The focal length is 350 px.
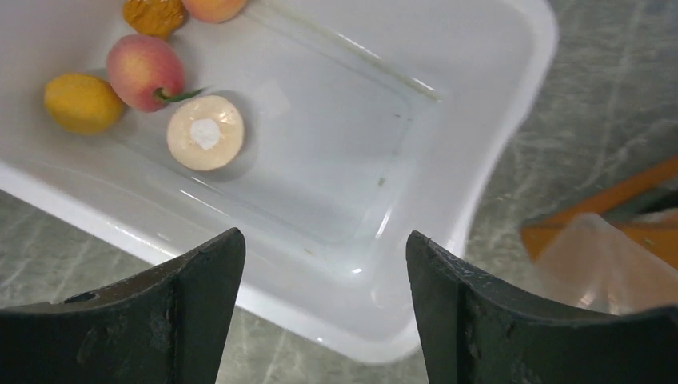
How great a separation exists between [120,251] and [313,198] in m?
0.215

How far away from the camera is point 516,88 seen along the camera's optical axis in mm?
269

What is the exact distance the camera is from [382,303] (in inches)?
11.38

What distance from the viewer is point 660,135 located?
43.4 cm

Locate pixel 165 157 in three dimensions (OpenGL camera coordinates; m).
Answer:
(-0.190, 0.041, -0.378)

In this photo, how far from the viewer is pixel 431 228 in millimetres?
283

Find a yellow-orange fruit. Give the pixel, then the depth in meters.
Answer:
[81, 103], 0.327 meters

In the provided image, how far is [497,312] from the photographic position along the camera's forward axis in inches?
2.58

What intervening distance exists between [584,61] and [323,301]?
1.460 ft

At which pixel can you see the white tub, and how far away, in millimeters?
(480,120), 300 millimeters

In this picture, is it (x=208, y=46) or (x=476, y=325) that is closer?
(x=476, y=325)

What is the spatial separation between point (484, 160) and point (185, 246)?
23.0 cm

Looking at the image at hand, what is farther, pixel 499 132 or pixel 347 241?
pixel 347 241

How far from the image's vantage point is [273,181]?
1.264 ft

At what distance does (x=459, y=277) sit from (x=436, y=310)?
0.053 ft

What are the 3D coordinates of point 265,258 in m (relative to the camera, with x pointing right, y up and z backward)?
(-0.075, -0.067, -0.357)

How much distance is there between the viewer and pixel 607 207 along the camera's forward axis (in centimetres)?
39.4

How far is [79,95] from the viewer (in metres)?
0.326

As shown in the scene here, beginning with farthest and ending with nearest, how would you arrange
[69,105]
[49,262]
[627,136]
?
[627,136]
[49,262]
[69,105]
